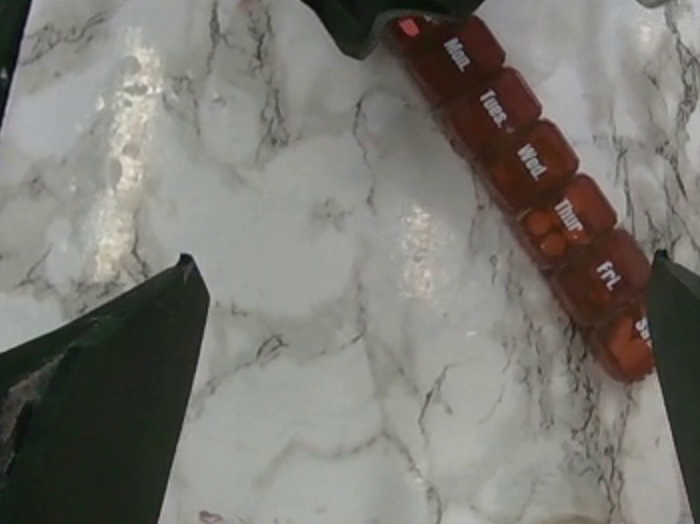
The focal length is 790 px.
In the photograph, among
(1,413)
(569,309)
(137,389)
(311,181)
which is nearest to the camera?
(1,413)

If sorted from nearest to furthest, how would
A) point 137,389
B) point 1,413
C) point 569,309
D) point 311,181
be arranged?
1. point 1,413
2. point 137,389
3. point 569,309
4. point 311,181

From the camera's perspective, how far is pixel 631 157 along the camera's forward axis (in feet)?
1.160

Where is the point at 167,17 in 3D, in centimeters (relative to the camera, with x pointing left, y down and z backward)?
(8.1, -10.9, -35.4)

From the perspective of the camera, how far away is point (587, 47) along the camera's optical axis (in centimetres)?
36.1

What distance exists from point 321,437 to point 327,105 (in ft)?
0.466

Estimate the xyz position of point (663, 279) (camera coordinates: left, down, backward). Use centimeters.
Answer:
(-5.6, 0.3, -13.5)

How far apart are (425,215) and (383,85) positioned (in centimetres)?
6.3

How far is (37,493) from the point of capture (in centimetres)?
10.0

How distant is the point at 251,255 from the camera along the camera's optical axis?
0.340 meters

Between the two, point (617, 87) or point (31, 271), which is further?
point (617, 87)

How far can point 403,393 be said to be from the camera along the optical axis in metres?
0.335

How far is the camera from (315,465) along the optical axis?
0.330m

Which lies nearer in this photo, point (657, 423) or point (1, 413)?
point (1, 413)

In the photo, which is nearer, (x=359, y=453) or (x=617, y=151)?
(x=359, y=453)

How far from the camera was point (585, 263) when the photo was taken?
32.2cm

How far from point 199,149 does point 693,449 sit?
26.7 centimetres

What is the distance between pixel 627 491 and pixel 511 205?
0.433 feet

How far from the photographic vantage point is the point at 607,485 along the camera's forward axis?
13.08 inches

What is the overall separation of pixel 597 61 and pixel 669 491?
0.649 feet

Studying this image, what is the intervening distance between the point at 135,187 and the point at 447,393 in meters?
0.157

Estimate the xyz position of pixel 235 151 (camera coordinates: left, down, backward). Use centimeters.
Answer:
(4.9, -4.8, -34.7)

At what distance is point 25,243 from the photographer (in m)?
0.338
